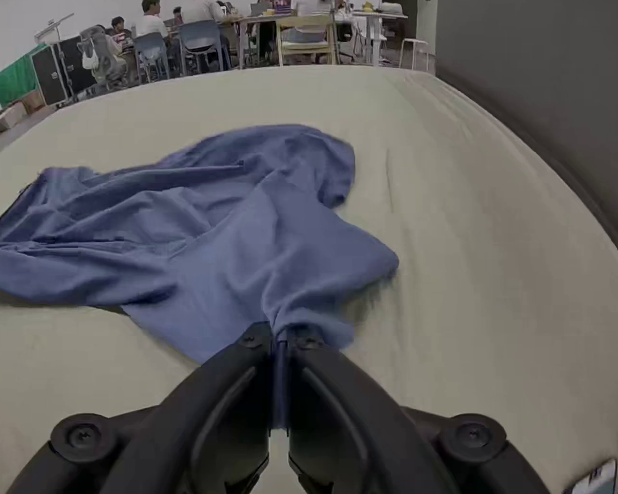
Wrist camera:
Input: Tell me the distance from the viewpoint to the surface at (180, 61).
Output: 276.2 cm
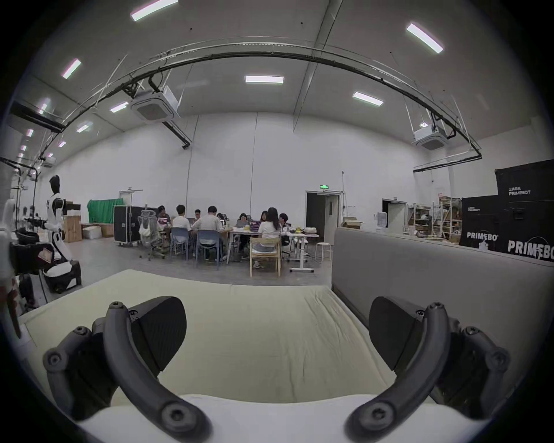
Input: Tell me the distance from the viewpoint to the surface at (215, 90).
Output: 432.6 cm
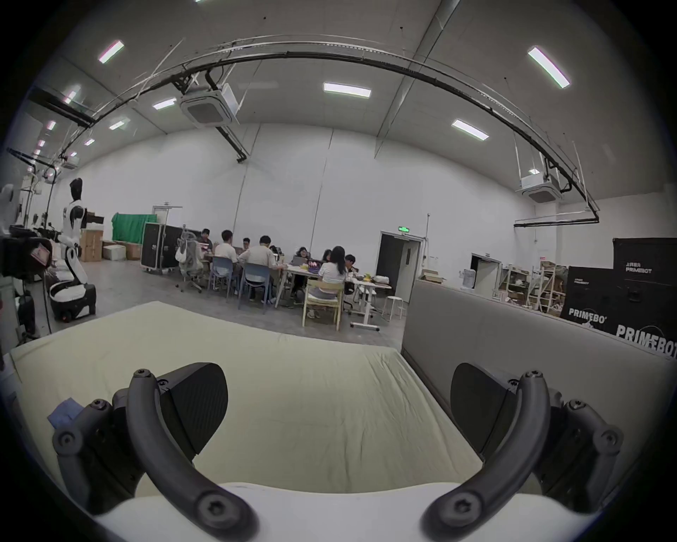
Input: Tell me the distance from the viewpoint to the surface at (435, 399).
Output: 74.9 cm
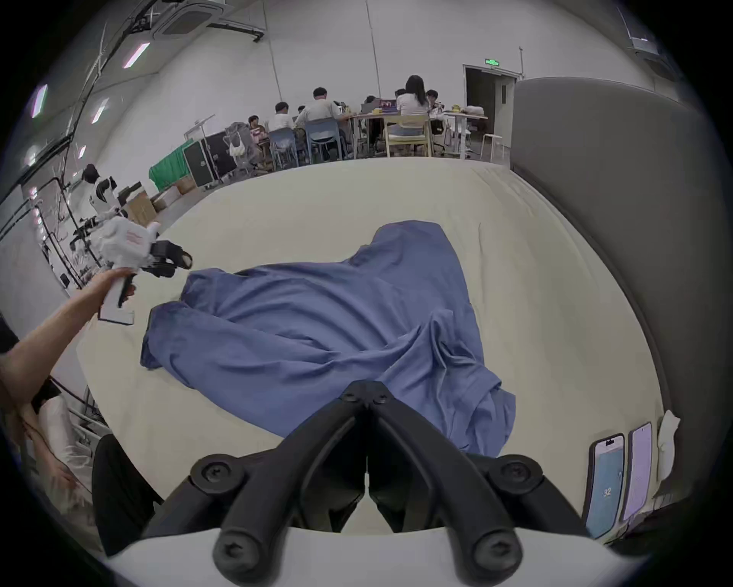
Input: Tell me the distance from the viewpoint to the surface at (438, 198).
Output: 61.2 cm
